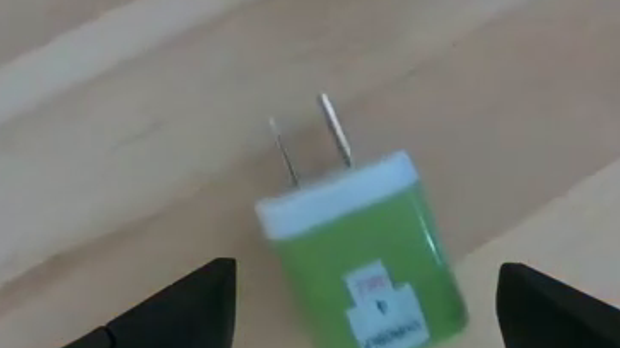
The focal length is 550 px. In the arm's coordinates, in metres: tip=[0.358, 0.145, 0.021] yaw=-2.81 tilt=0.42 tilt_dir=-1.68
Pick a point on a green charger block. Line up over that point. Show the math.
Green charger block: at (349, 227)
Going straight down, the gripper lands at: (336, 269)
Offset right in the image: about -0.002 m
Offset up in the image: about 0.011 m
Image right, in the arm's axes = (cos(yaw), sin(yaw)) = (cos(-2.81), sin(-2.81)) = (-0.946, -0.326)
Image up, in the arm's axes = (-sin(yaw), cos(yaw)) = (0.326, -0.946)
Move = offset right * image right + offset up * image up = -0.002 * (-0.946, -0.326) + 0.011 * (0.326, -0.946) = (0.005, -0.010) m
Goal = tip + move = (0.358, 0.145) + (0.005, -0.010) = (0.363, 0.135) m
Length of the move = sqrt(0.005^2 + (-0.010)^2) = 0.011 m
Already lined up (within 0.02 m)? 0.011 < 0.02, so yes
